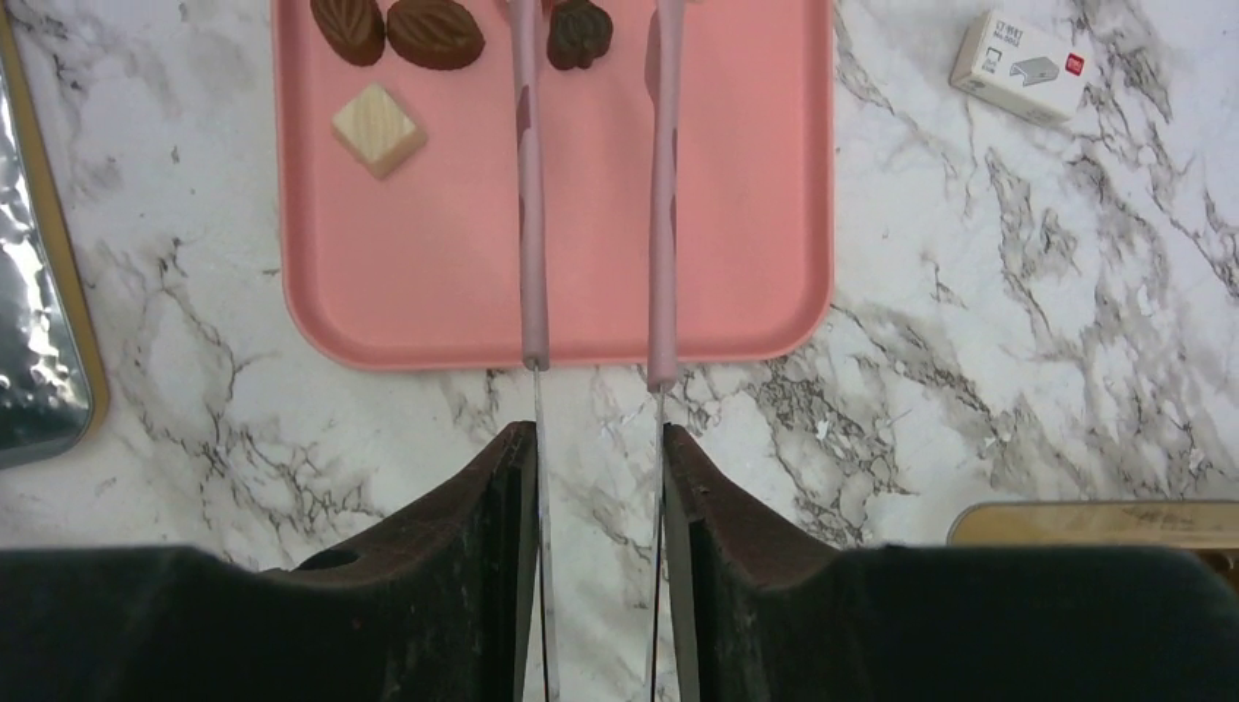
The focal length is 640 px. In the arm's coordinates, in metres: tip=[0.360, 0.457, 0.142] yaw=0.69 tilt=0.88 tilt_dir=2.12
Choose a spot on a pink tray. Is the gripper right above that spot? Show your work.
Pink tray: pixel (402, 255)
Where the gripper would land: (563, 398)
Offset right in the image ≈ -0.064 m
Offset up in the image ≈ 0.059 m
Image right, in the arm's axes = (cos(yaw), sin(yaw)) = (cos(0.69), sin(0.69)) = (0.771, 0.637)
Image up, in the arm's axes = (-sin(yaw), cos(yaw)) = (-0.637, 0.771)
Move = offset right × image right + offset up × image up = -0.064 × (0.771, 0.637) + 0.059 × (-0.637, 0.771) = (-0.087, 0.005) m
New position = tip + move = (0.360, 0.457) + (-0.087, 0.005) = (0.273, 0.462) m
Length of the move = √((-0.087)² + 0.005²) = 0.087 m
Lined up (within 0.02 m)? 0.087 ≥ 0.02, so no
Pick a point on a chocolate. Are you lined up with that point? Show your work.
Chocolate: pixel (436, 37)
Where the gripper would land: (563, 398)
Offset right in the image ≈ -0.050 m
Offset up in the image ≈ 0.139 m
Image right, in the arm's axes = (cos(yaw), sin(yaw)) = (cos(0.69), sin(0.69)) = (0.771, 0.637)
Image up, in the arm's axes = (-sin(yaw), cos(yaw)) = (-0.637, 0.771)
Move = offset right × image right + offset up × image up = -0.050 × (0.771, 0.637) + 0.139 × (-0.637, 0.771) = (-0.127, 0.075) m
New position = tip + move = (0.360, 0.457) + (-0.127, 0.075) = (0.233, 0.532) m
Length of the move = √((-0.127)² + 0.075²) = 0.147 m
Lined up (within 0.02 m)? 0.147 ≥ 0.02, so no
